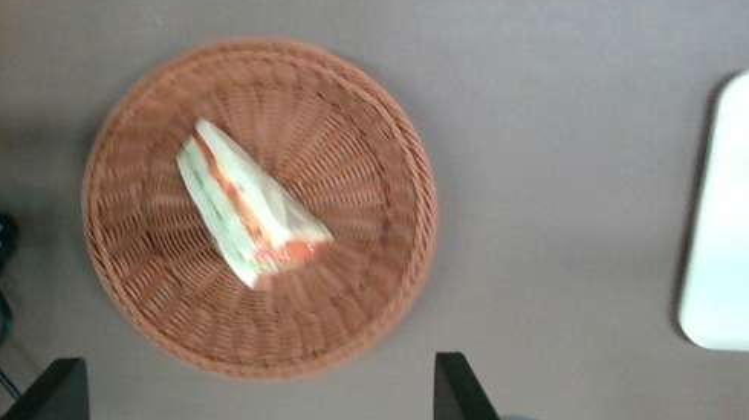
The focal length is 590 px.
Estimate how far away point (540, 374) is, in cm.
58.2
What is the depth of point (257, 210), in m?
0.449
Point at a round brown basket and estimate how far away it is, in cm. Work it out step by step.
Pixel: (317, 122)
Edges: (83, 209), (434, 209)
Size in pixels = 434 - 83 = 351 px
Actual size ≈ 29.3 cm
Distance from the camera = focal length * actual size / size in pixels = 590 * 29.3 / 351 = 49.3 cm
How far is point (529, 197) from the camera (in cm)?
55.2
